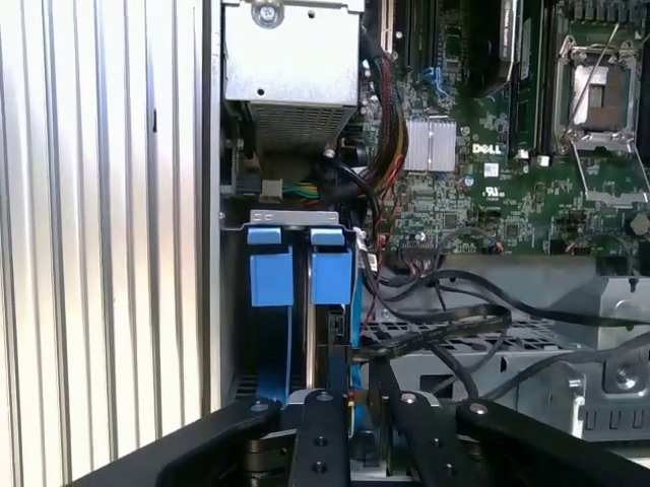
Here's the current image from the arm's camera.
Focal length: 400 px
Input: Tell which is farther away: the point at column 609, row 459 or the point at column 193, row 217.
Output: the point at column 193, row 217
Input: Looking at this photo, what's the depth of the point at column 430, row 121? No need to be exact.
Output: roughly 34 cm
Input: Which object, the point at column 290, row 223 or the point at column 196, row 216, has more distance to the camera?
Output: the point at column 196, row 216
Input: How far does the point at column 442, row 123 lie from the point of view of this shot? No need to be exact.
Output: roughly 34 cm
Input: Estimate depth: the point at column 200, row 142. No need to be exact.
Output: roughly 34 cm
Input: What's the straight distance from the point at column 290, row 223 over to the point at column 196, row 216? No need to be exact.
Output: roughly 17 cm
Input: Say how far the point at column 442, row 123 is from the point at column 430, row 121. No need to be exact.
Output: roughly 1 cm
